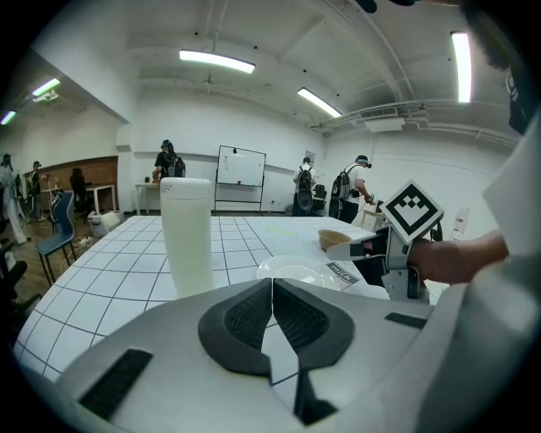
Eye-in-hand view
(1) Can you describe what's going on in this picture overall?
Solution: A gripper with dark fingers faces a white table with a grid pattern, where a tall pale container, a white plate and a brownish bowl sit near another gripper-like device. Behind it is a large white room with ceiling lights and a whiteboard. Several people stand around in the background, some wearing backpacks and headgear.
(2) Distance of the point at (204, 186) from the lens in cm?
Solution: 13.6 centimetres
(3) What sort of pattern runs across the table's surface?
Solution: It has a grid of dark lines on white, like square tiles.
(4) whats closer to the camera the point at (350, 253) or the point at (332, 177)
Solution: the point at (350, 253)
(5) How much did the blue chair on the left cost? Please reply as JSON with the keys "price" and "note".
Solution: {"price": null, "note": "The photo can't show what the chair cost."}
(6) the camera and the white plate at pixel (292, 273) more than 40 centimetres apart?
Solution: nope
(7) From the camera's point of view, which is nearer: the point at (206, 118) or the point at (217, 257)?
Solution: the point at (217, 257)
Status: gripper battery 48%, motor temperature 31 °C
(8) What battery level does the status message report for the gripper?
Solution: The gripper battery is reported at 48%.
